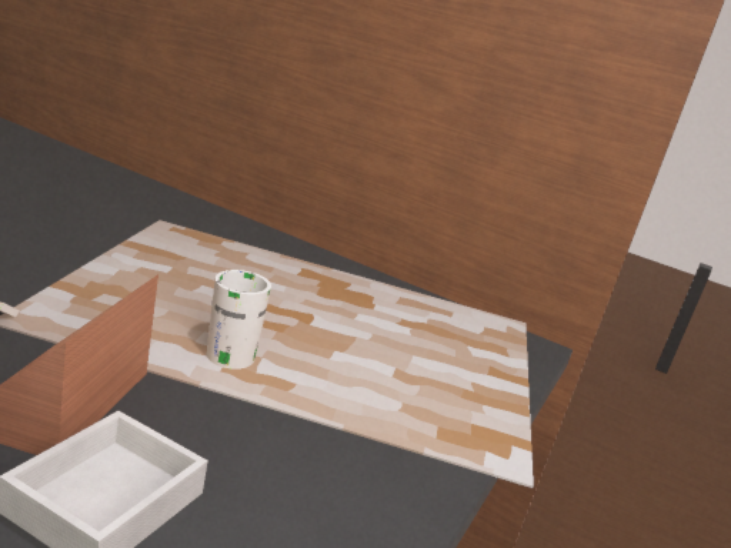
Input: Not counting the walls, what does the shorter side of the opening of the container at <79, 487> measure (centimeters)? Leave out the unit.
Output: 7.6
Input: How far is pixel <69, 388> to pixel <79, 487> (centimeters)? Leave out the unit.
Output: 7.0
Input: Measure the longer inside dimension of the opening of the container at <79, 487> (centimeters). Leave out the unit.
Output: 9.3
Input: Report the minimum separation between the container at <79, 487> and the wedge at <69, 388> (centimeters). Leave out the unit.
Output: 1.2
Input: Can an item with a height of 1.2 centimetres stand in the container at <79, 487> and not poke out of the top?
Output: yep
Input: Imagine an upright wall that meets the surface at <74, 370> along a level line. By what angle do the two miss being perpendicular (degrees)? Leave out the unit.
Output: 90
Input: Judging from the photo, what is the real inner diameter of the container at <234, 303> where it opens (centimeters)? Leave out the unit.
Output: 4.6
